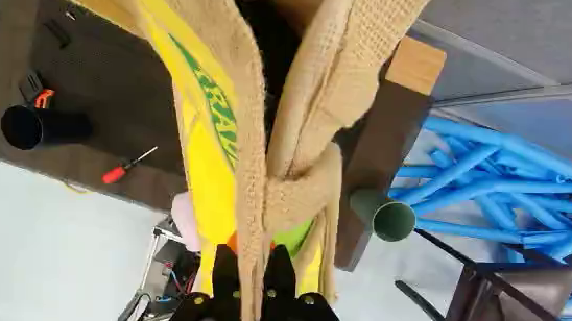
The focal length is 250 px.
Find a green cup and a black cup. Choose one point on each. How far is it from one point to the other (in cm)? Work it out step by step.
Green cup: at (387, 217), depth ≈ 55.1 cm
Black cup: at (28, 126), depth ≈ 50.4 cm
Gap across the image ≈ 77.8 cm
Depth gap = 55.1 - 50.4 = 4.7 cm
Straight-line distance = sqrt(gap across the image^2 + depth gap^2) = sqrt(77.8^2 + 4.7^2) = 77.9 cm
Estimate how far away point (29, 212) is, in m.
1.343
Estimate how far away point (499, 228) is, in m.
1.152
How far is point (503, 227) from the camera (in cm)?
114.6
